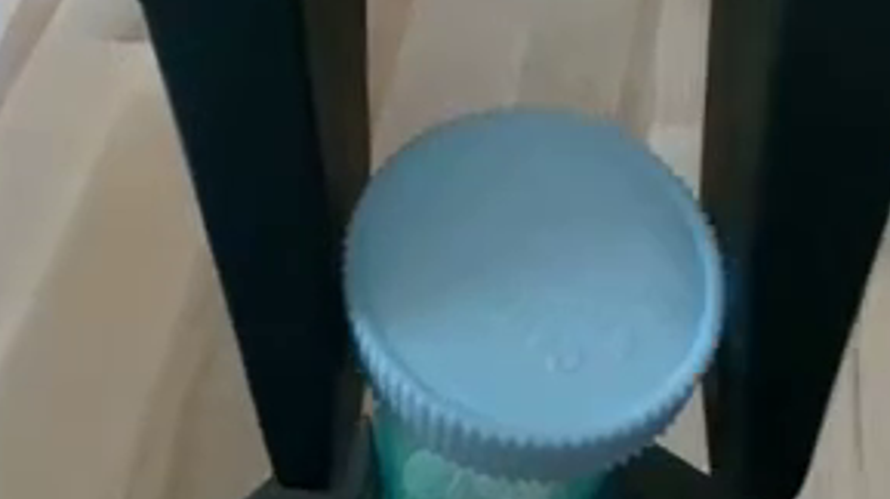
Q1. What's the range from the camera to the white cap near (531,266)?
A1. Approx. 6.9 cm.

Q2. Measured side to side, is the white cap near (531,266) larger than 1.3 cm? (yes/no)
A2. Yes.

